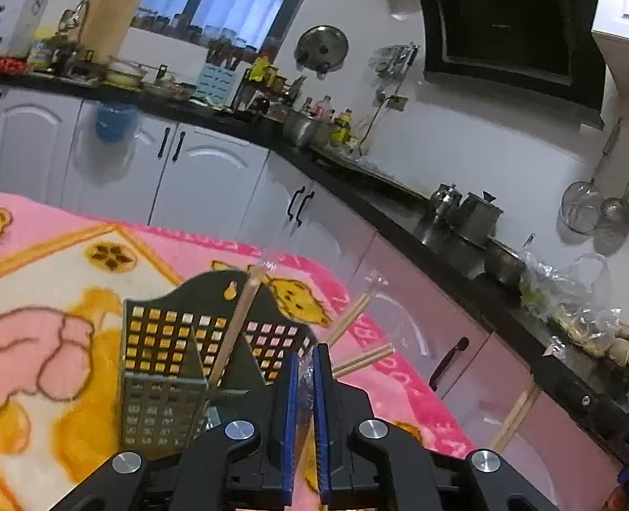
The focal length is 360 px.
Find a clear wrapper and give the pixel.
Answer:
(306,391)

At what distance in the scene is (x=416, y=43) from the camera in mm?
1664

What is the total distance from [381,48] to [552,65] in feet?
4.067

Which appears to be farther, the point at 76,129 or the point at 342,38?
the point at 342,38

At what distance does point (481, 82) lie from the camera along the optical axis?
121.6 cm

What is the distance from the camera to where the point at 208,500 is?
51mm

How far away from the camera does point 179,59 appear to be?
62.39 inches

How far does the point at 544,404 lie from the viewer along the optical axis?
1.414ft

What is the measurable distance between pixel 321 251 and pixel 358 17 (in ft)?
5.437

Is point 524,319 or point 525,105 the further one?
point 525,105

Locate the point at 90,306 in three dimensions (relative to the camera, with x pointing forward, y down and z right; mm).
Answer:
(383, 61, -279)

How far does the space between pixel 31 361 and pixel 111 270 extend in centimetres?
21.9

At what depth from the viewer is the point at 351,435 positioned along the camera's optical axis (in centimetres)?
7.6

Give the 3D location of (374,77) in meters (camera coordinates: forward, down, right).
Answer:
(1.885, -1.028, 0.355)

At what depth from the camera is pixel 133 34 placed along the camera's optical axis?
1421 mm

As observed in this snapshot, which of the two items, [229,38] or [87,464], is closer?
[87,464]

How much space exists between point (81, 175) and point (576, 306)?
5.318ft

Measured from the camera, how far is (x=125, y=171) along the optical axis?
1.271 meters
